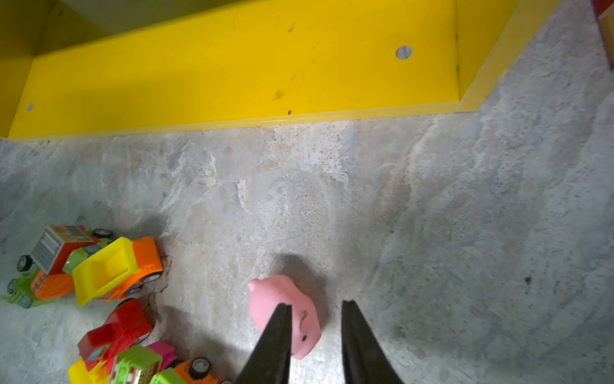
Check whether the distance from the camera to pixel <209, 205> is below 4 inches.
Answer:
Nope.
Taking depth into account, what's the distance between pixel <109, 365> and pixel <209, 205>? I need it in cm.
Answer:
About 12.4 centimeters.
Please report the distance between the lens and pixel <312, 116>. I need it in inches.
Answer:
About 6.0 inches.
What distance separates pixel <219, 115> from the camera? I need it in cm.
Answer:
About 17.4 centimeters.
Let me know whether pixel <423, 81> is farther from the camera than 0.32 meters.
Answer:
Nope.
